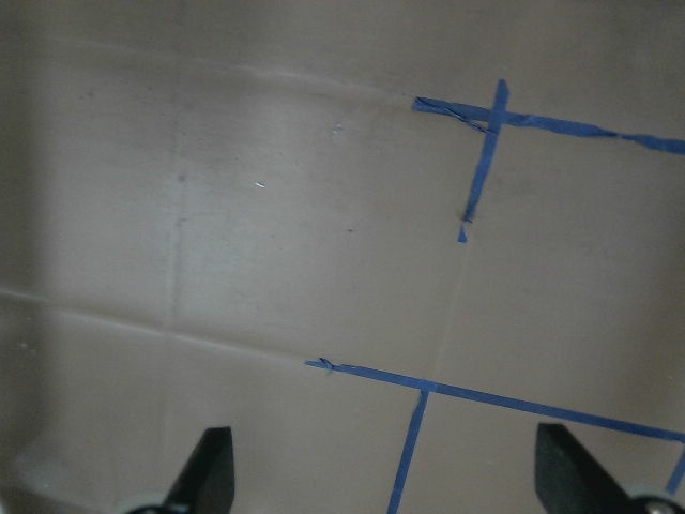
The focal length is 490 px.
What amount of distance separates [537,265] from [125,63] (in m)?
0.376

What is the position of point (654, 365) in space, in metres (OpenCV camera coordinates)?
(0.262, 0.096, 0.423)

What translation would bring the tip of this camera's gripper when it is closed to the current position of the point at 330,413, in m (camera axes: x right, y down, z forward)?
(-0.028, 0.095, 0.320)

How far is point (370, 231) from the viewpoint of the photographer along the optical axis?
1.376ft

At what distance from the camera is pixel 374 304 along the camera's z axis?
0.439 meters

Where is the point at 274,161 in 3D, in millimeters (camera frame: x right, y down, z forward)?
(-61, -77, 411)

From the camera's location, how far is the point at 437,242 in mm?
415

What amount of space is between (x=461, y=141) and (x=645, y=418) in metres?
0.297

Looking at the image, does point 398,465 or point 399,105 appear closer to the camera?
point 399,105

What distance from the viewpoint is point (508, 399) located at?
1.477ft

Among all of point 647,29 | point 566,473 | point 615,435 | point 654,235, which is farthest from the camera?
point 615,435

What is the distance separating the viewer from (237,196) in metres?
0.425

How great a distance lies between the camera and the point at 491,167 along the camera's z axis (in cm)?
39.1

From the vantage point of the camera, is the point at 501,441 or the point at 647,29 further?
the point at 501,441

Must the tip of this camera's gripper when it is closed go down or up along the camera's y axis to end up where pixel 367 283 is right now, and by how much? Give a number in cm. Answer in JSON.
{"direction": "up", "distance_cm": 3.4}

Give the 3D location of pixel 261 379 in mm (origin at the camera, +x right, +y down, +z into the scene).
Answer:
(-84, 121, 478)

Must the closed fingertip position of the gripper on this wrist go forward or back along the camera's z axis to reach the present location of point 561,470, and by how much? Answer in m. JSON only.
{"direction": "back", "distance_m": 0.031}

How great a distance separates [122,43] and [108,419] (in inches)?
14.54

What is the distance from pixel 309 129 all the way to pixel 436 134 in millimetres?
101

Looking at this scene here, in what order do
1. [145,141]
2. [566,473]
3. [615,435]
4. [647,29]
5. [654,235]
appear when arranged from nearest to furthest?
[566,473], [647,29], [654,235], [145,141], [615,435]

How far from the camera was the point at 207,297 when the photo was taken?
458mm

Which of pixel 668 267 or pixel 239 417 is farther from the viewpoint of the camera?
pixel 239 417

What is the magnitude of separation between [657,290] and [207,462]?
0.402m

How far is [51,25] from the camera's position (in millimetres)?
400

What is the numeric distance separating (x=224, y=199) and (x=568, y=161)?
0.282m

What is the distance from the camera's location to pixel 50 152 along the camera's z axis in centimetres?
43.4

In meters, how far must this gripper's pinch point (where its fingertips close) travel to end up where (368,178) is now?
0.275
